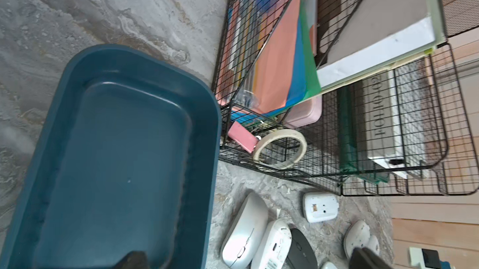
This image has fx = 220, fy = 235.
1. Turn the image a quarter turn anticlockwise: which of the grey mouse or the tape roll is then nearer the right-hand edge?
The grey mouse.
2. If the items were numbered upward starting from the bottom of the picture, which of the tape roll or the grey mouse gets the smaller number?
The grey mouse.
